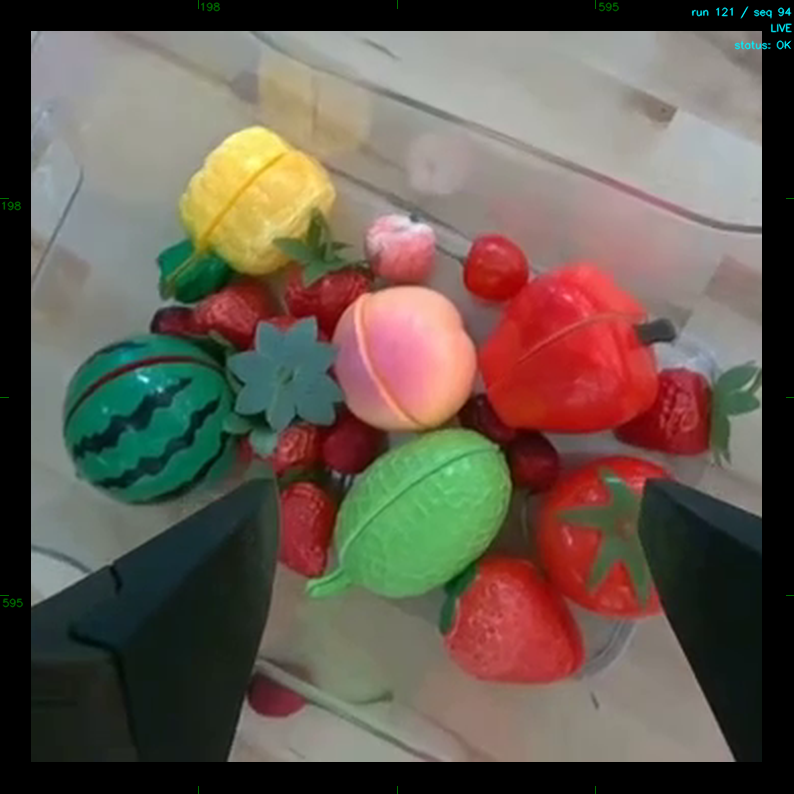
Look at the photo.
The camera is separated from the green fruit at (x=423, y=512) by 0.224m.
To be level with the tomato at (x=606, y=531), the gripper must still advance 0.087m.
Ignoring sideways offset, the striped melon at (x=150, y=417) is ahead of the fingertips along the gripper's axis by 0.109m.
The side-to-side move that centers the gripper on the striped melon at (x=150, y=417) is 0.100m left.
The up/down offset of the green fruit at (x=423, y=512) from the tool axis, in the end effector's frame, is 0.060m down.
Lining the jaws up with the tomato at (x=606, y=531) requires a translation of 0.050m right and 0.059m down.
